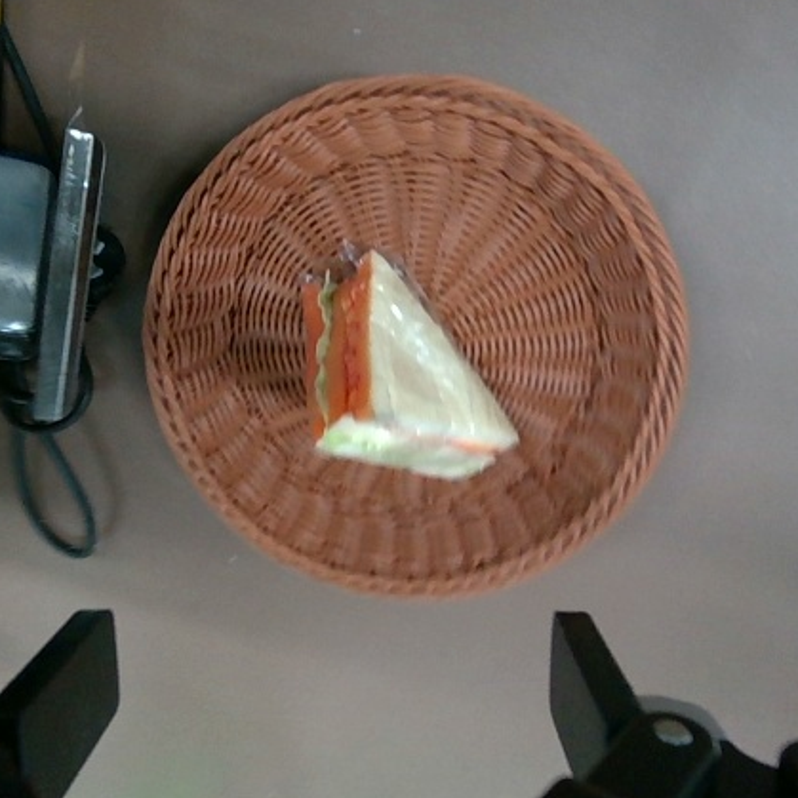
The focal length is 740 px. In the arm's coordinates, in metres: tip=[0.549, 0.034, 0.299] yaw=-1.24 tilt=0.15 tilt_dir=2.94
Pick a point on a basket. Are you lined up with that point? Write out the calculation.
Basket: at (598, 282)
Going straight down, the gripper lands at: (397, 380)
Error right in the image ≈ 0.107 m
Error up in the image ≈ 0.031 m
Image right, in the arm's axes = (cos(yaw), sin(yaw)) = (cos(-1.24), sin(-1.24)) = (0.325, -0.946)
Image up, in the arm's axes = (-sin(yaw), cos(yaw)) = (0.946, 0.325)
Move = error right × image right + error up × image up = 0.107 × (0.325, -0.946) + 0.031 × (0.946, 0.325) = (0.064, -0.091) m
Target = tip + move = (0.549, 0.034) + (0.064, -0.091) = (0.613, -0.057) m
Length of the move = √(0.064² + (-0.091)²) = 0.111 m
Lined up (within 0.02 m)? 0.111 ≥ 0.02, so no
